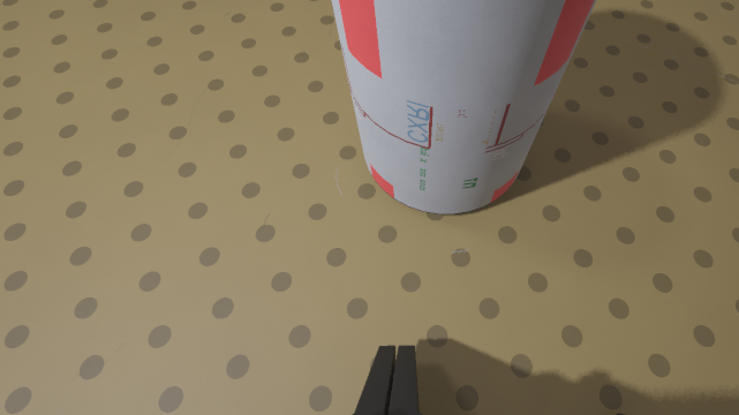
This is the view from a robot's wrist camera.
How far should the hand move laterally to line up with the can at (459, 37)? Right: 0.016 metres
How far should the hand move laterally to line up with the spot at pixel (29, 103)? Left: 0.184 metres
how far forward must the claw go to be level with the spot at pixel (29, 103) 0.070 metres
